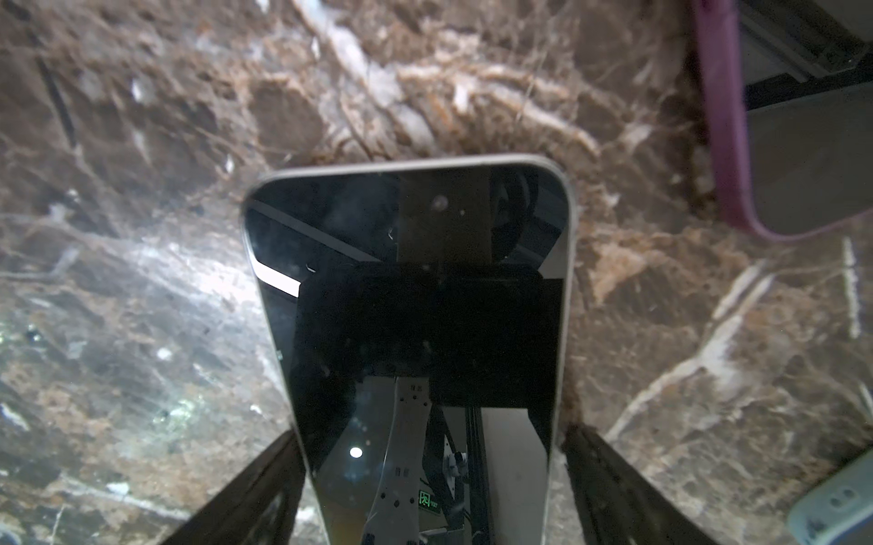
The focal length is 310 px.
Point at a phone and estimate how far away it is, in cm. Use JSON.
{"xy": [410, 262], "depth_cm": 7.5}
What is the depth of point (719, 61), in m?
0.06
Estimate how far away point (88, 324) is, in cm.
8.3
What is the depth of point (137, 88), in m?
0.07
